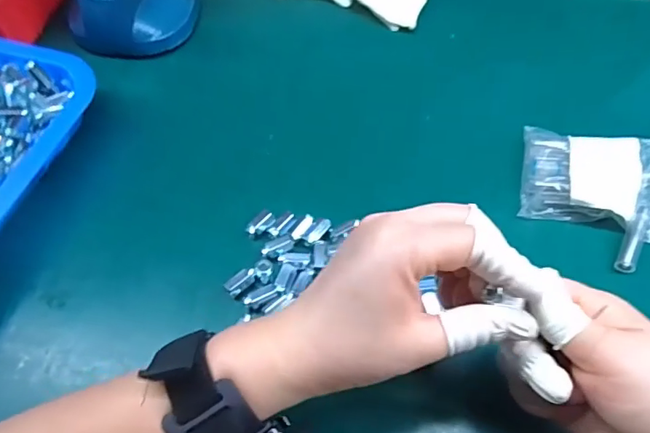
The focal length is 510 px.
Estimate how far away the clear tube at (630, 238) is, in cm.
36.0
